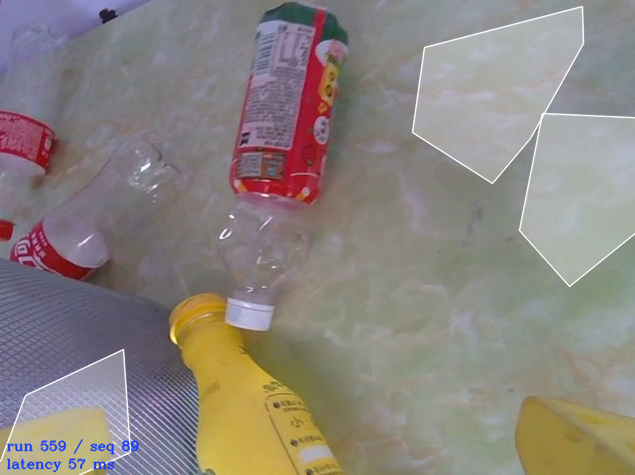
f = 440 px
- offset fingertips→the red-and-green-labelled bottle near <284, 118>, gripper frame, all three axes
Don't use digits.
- one inch to the left, one inch up, eight inches forward
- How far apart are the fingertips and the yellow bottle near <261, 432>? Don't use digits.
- six inches
